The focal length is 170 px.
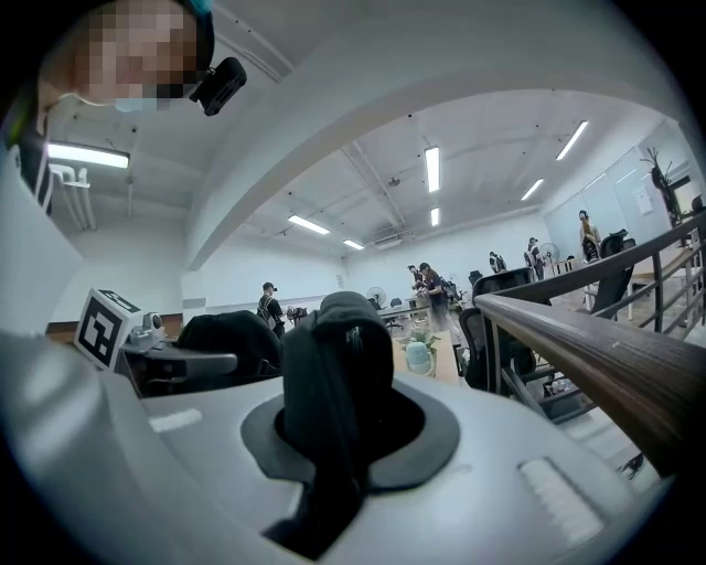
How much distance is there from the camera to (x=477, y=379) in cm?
83.6

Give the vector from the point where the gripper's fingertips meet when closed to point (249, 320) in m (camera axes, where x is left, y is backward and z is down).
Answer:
(0.119, -0.075, -0.005)

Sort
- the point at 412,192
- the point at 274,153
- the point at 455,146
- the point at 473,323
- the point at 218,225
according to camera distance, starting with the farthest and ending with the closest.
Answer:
the point at 412,192 → the point at 455,146 → the point at 218,225 → the point at 274,153 → the point at 473,323

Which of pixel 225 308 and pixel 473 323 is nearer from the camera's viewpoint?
pixel 473 323

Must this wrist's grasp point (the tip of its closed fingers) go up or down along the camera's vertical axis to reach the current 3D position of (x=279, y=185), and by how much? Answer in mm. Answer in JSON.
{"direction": "up", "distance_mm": 861}

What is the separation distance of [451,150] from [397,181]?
1.70 m

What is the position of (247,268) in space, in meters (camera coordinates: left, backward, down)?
(2.365, -3.363, -0.286)

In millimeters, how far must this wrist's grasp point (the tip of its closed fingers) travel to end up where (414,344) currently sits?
462

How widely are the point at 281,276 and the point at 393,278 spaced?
153.52 inches

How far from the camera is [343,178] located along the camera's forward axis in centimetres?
305.3

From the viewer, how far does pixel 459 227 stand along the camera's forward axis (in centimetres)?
524.8

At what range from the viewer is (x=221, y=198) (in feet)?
4.80

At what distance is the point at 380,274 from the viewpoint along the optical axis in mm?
6268

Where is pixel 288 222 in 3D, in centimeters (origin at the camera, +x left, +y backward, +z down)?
(162.9, -390.6, -148.9)

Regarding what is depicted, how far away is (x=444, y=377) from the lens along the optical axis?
544 mm

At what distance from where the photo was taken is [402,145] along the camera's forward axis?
2.53 m

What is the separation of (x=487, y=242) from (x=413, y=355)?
6.54 metres

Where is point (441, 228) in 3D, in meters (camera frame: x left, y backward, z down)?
(-3.100, -5.289, -1.839)

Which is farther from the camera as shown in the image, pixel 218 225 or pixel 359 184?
pixel 359 184

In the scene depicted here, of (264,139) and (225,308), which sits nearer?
(264,139)

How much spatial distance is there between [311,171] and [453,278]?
5.47 metres

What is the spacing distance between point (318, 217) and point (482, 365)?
14.357ft

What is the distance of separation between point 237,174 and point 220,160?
788 millimetres

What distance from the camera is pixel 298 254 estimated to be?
4788 mm

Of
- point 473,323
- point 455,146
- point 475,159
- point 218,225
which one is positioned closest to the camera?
point 473,323

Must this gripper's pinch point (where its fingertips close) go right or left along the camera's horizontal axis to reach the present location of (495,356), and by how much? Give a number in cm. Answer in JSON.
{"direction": "right", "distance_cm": 51.1}

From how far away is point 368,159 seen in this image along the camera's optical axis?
2813mm
